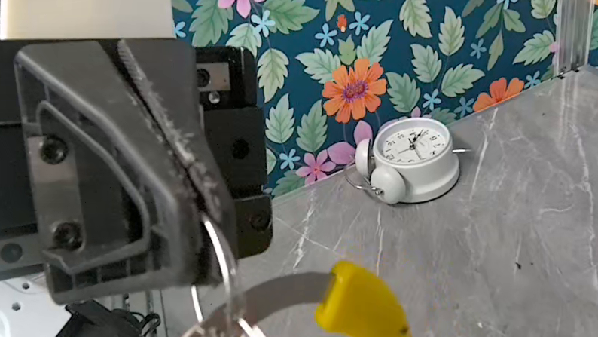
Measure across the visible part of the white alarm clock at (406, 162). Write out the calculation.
Real size ≈ 11.8 cm
Edge pixels: (396, 120), (416, 202)
Size in pixels = √((416 - 396)² + (202 - 120)²) = 84 px
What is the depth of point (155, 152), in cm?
9.5
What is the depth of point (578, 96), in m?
0.756
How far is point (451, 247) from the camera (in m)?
0.587
